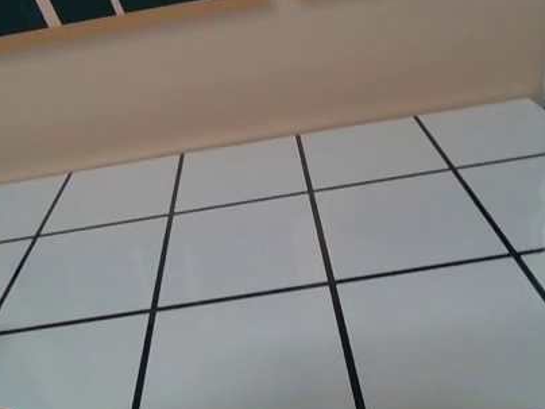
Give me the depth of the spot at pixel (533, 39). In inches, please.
That's 19in.
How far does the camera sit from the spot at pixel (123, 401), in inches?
It's 9in away.
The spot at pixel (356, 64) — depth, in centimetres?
Around 47cm.
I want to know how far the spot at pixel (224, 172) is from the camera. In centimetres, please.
42cm or so.
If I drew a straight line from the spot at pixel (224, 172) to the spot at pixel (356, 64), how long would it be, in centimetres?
Straight line: 16cm.
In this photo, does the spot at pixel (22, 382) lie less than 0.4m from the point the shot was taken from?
yes
